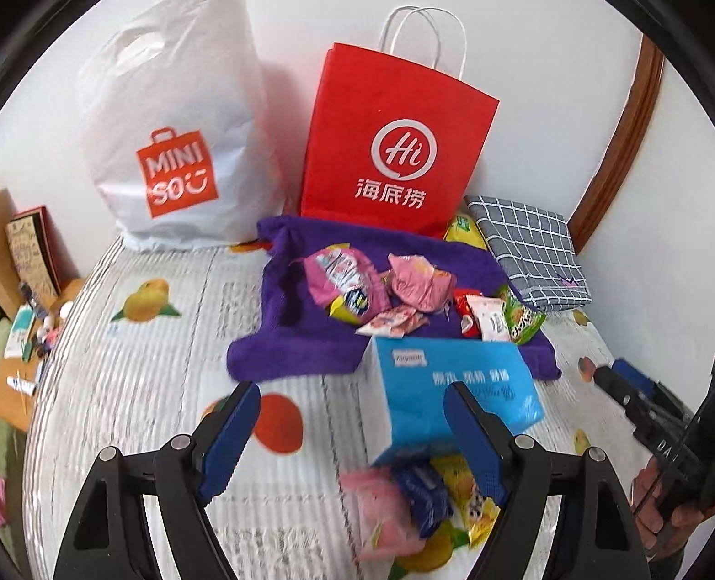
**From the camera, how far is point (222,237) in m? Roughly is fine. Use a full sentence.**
Point (222,237) lies at roughly 0.32 meters from the camera.

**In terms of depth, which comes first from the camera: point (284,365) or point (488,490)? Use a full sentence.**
Checking point (284,365) against point (488,490), the one with less depth is point (488,490).

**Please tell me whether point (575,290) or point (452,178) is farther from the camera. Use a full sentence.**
Between point (452,178) and point (575,290), the one that lies farther from the camera is point (575,290).

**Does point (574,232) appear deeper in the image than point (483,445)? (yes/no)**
Yes

